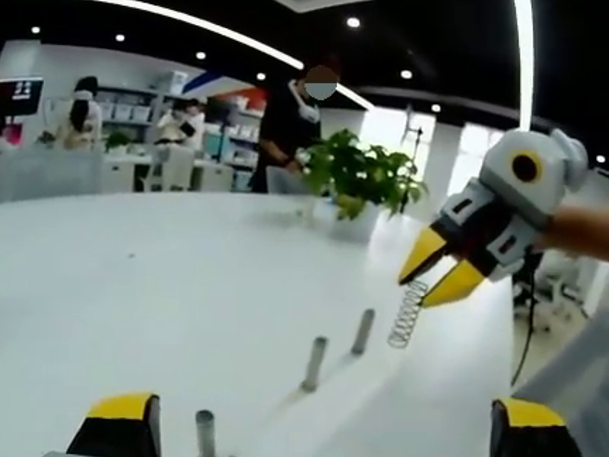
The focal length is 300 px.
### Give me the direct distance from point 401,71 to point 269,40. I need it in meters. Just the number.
2.10

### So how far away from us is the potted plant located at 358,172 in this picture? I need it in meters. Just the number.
0.87

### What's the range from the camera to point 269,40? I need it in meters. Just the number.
4.08

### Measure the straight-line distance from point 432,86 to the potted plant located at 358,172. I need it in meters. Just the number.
4.28

